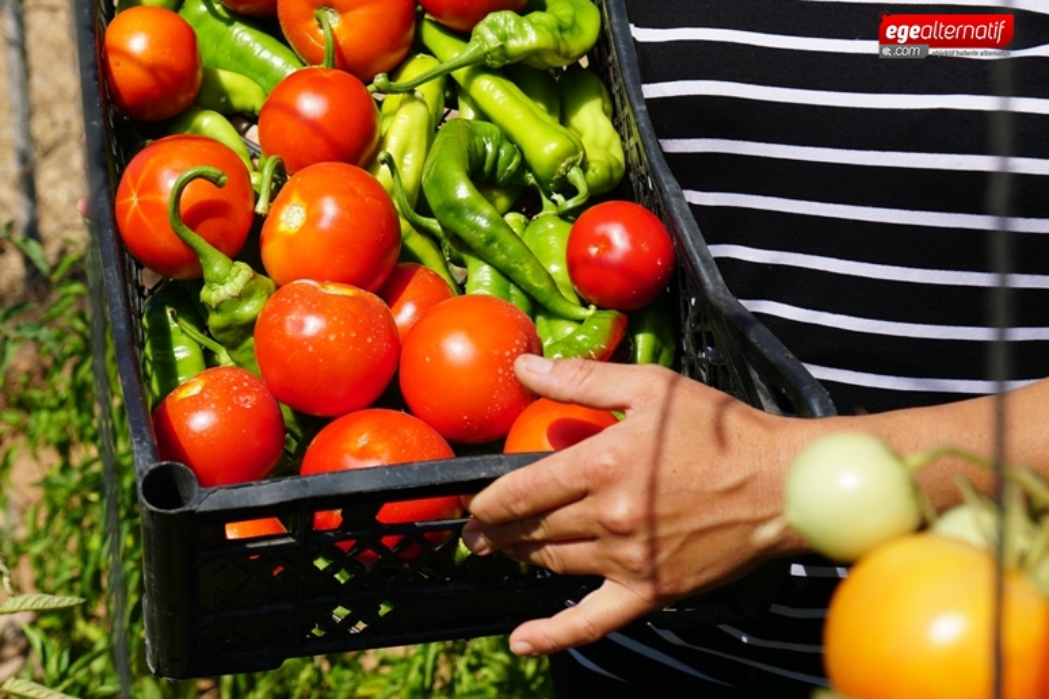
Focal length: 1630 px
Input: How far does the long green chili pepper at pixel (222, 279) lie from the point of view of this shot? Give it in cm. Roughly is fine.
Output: Roughly 85 cm.
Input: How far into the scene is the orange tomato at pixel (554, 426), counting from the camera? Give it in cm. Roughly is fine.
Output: Roughly 78 cm.
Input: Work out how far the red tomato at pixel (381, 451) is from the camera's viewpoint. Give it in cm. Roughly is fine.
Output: Roughly 79 cm.
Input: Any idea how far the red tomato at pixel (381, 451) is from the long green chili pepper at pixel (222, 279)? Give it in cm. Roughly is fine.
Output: Roughly 14 cm.
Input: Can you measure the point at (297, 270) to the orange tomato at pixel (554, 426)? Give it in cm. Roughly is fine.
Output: Roughly 18 cm.
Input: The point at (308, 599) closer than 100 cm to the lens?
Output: Yes.
